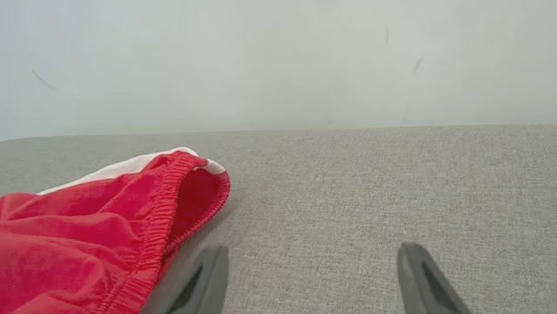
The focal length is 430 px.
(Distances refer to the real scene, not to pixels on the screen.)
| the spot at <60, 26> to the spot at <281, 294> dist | 55.0 cm |
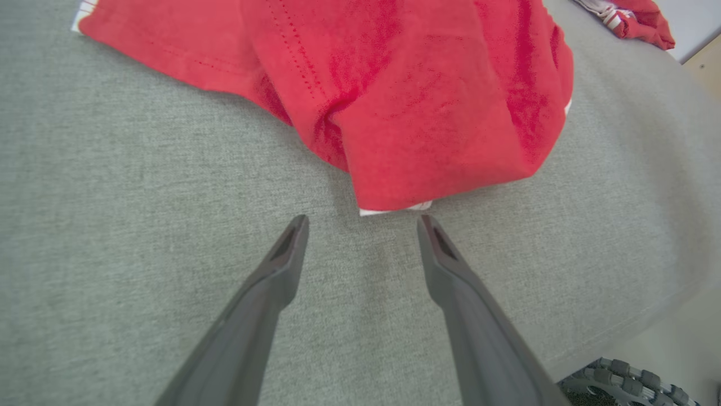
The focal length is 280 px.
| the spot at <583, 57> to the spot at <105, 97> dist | 39.8 cm |
